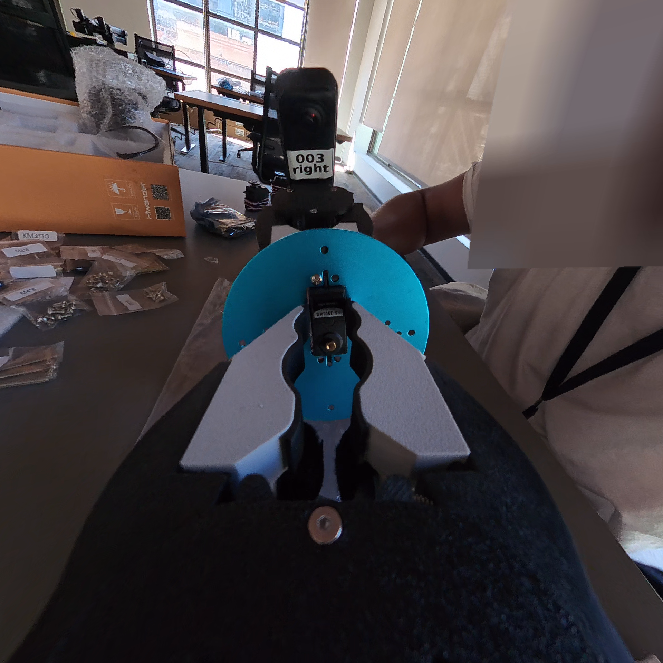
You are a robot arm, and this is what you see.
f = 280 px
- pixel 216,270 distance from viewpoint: 33.8 cm
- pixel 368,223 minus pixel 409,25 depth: -313.6 cm
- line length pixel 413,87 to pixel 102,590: 444.9 cm
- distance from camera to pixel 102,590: 4.5 cm
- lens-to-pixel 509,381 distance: 39.6 cm
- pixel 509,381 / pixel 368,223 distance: 32.0 cm
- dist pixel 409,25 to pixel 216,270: 484.8 cm
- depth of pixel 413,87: 326.2 cm
